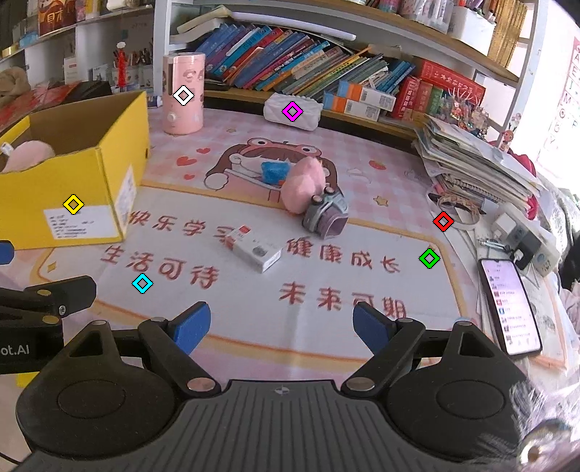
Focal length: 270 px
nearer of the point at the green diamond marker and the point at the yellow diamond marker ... point at the yellow diamond marker
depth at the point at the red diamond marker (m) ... 0.39
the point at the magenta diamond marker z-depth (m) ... 0.53
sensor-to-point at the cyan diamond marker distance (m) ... 0.23
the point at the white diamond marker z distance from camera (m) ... 0.42
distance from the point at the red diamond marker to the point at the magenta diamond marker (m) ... 0.37
